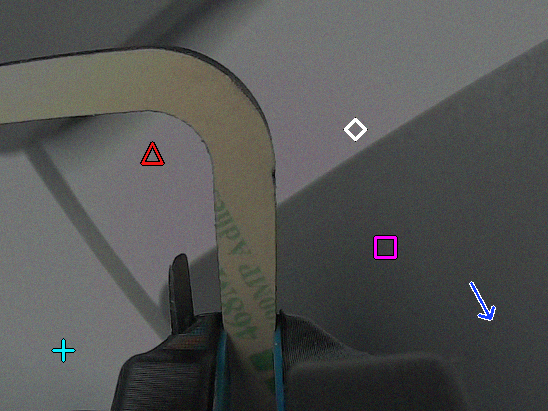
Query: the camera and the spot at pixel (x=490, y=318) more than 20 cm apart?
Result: Yes
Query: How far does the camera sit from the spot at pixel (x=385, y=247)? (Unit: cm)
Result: 25.0
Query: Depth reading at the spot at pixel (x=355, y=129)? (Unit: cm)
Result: 23.6
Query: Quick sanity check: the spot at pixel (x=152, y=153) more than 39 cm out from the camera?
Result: No
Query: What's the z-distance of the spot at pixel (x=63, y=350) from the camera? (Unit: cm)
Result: 29.8
